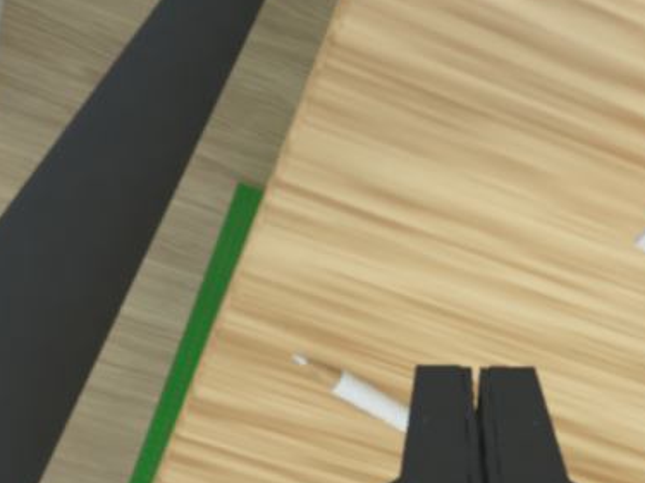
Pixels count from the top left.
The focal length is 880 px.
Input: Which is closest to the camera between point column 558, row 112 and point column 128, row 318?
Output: Point column 558, row 112.
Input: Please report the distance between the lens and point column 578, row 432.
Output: 294 mm.
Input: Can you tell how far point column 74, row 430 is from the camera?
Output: 1603 mm.
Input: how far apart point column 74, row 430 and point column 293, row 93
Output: 799 mm.
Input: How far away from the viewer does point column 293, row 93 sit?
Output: 1151 mm.
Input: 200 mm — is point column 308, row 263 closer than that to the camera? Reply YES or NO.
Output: NO.
